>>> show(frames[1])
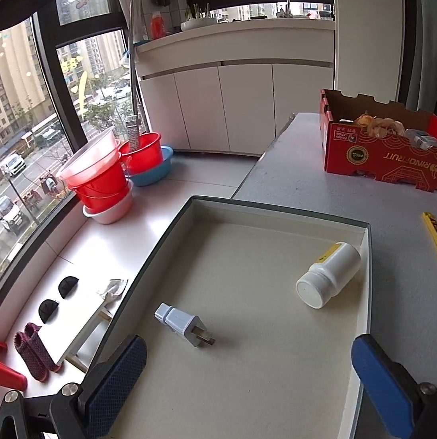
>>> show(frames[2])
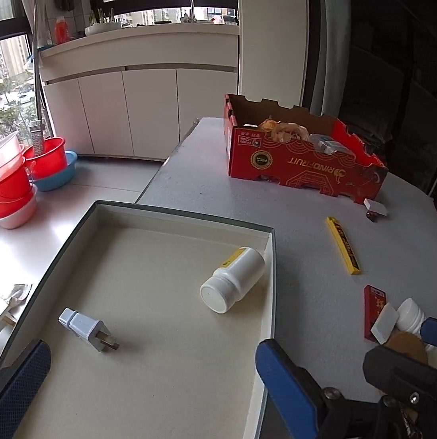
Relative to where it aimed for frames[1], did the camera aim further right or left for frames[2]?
right
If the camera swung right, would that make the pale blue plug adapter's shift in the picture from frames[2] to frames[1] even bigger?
no
